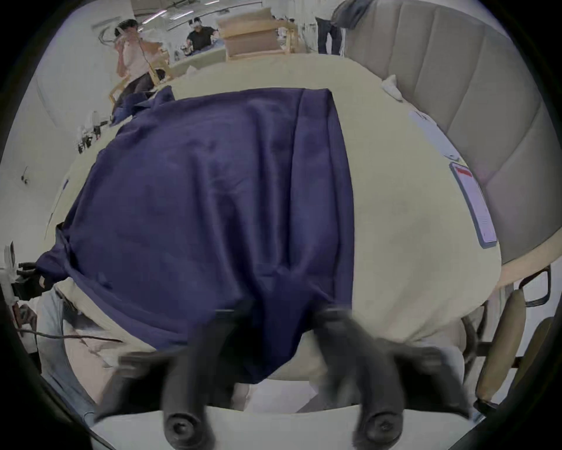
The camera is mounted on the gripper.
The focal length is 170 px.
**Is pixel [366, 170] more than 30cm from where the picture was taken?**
No.

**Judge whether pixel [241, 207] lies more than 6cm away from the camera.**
Yes.

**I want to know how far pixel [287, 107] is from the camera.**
19.0cm.

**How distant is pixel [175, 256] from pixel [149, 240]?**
4.6cm.

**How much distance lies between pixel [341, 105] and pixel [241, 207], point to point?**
28.3cm.

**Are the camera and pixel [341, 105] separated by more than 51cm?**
No.

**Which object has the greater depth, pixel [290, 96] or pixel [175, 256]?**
Pixel [290, 96].

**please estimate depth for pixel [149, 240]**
15.6cm.

